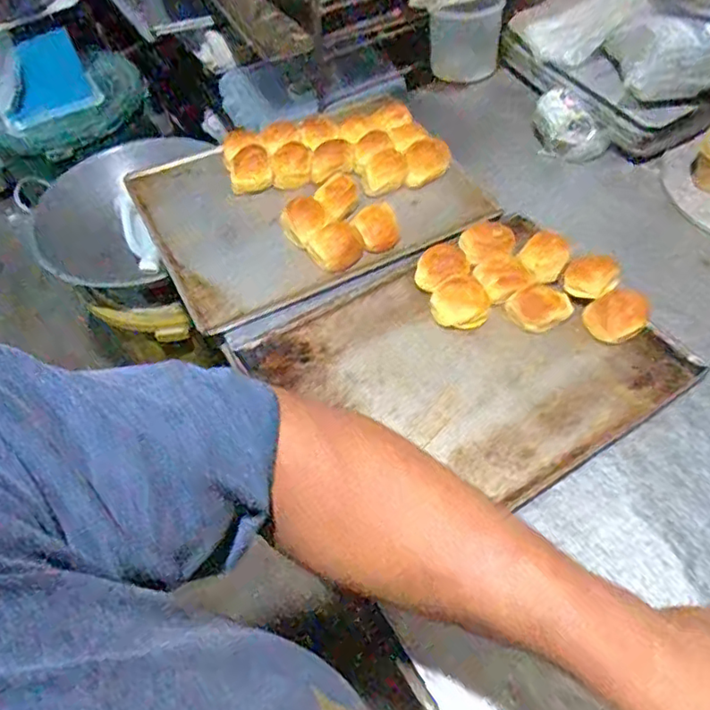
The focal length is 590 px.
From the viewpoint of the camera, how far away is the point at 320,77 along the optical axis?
41.25 inches

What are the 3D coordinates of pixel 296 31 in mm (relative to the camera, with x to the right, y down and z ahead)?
(-101, -557, 1024)

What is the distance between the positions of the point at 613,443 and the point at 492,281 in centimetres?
24.3

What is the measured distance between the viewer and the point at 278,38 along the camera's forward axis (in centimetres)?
106.0

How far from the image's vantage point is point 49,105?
150.8 centimetres

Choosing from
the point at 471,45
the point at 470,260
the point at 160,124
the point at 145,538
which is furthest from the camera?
the point at 160,124

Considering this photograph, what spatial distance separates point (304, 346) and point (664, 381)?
1.381ft

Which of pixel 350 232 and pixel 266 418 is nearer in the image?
pixel 266 418

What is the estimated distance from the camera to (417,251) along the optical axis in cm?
79.0

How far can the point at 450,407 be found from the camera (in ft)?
2.175

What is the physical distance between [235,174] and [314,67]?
336mm

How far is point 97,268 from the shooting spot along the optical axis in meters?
1.168

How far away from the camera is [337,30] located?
3.253 ft

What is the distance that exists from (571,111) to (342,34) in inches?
15.89

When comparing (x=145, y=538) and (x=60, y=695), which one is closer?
(x=60, y=695)

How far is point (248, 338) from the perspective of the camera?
2.376 feet

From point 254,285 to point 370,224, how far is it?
0.170 metres

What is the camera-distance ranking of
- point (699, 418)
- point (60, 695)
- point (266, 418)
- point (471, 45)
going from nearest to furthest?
point (60, 695) < point (266, 418) < point (699, 418) < point (471, 45)

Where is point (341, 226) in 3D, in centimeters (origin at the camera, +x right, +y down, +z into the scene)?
(-1.8, -17.0, 78.9)

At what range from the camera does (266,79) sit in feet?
3.617

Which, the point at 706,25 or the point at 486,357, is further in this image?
the point at 706,25

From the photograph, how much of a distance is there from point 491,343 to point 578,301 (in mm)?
129

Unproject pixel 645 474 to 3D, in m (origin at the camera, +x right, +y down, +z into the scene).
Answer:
(0.306, 0.126, 0.627)
